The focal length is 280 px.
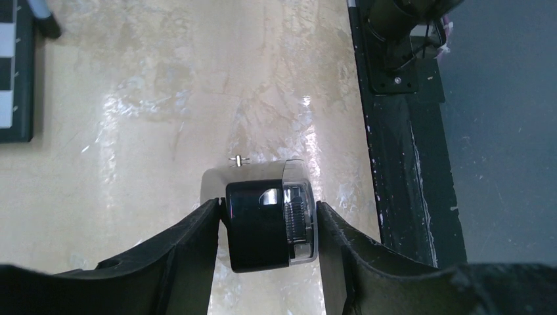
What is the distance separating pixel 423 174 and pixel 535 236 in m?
0.188

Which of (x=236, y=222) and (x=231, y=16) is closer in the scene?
(x=236, y=222)

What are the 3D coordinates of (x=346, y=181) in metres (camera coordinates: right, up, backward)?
(0.079, -0.026, -0.349)

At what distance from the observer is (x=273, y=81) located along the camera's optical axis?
351 mm

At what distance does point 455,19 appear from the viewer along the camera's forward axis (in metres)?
0.423

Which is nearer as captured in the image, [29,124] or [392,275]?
[392,275]

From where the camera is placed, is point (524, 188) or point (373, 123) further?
point (524, 188)

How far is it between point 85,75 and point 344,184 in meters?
0.319

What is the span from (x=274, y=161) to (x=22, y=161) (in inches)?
10.09

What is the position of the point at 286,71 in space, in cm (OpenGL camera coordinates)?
(0.5, 11.3, -35.8)

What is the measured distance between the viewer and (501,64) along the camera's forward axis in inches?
16.77

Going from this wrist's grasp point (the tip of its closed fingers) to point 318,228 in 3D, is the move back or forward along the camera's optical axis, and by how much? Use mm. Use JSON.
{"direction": "back", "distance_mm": 19}

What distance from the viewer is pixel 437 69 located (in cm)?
39.9

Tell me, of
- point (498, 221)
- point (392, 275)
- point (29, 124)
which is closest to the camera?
point (392, 275)

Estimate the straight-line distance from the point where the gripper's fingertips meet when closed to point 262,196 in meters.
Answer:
0.020

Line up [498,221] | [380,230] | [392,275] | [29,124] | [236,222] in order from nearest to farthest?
[392,275] → [236,222] → [29,124] → [380,230] → [498,221]

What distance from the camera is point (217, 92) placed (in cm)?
33.4

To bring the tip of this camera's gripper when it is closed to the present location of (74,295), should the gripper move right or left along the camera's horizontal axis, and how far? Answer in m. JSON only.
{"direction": "left", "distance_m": 0.025}

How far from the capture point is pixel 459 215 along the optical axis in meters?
0.366

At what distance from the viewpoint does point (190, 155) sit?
12.39 inches

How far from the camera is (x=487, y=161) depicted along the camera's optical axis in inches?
15.36

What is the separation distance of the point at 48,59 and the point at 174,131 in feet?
0.496

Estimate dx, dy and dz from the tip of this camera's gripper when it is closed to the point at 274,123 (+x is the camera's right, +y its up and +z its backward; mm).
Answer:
(-2, 68, -194)

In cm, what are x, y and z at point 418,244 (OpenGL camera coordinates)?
(16.9, -10.5, -35.0)

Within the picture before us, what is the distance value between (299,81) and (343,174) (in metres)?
0.129

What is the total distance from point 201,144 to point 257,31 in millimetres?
164

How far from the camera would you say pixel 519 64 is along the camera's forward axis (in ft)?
1.421
